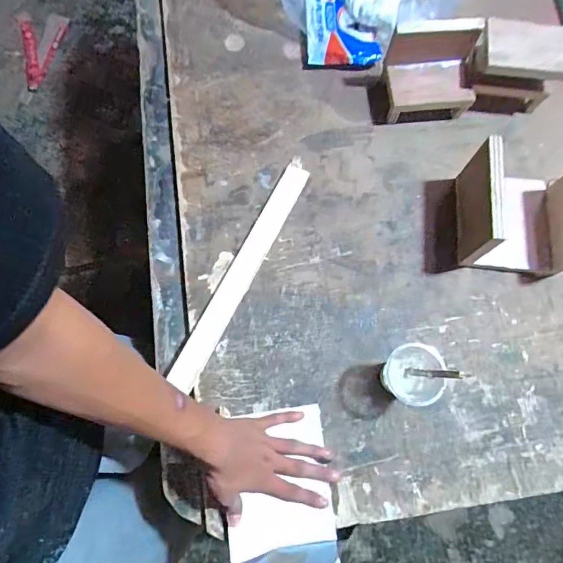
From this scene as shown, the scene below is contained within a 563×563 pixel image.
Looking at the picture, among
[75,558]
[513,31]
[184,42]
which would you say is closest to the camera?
[75,558]

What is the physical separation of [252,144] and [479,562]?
4.145 feet

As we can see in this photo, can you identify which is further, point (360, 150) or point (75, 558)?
point (360, 150)

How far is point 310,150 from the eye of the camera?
67.4 centimetres

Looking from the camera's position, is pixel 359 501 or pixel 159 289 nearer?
pixel 359 501

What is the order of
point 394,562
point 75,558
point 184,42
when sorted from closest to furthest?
point 75,558
point 184,42
point 394,562

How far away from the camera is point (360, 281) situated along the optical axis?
2.053ft

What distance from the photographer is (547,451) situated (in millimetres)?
566

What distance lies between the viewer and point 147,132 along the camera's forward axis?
722 mm

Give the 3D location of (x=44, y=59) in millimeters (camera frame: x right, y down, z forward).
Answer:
(-918, -859, 1646)

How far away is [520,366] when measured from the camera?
0.598m

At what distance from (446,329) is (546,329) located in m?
0.144

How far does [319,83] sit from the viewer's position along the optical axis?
0.703 meters

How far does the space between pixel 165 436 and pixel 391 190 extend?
18.57 inches

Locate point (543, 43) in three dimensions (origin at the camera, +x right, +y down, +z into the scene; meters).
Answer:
(0.368, -0.334, 0.589)

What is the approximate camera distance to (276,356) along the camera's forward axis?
60.6 centimetres

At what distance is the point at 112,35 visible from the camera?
1692mm

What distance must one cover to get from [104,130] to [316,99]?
0.433 meters

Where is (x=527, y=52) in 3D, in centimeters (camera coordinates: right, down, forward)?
(34.6, -32.2, 59.1)

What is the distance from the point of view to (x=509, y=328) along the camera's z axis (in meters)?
0.609

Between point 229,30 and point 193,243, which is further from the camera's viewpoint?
point 229,30

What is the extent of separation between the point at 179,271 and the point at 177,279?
0.037 feet

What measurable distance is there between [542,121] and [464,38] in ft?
0.627
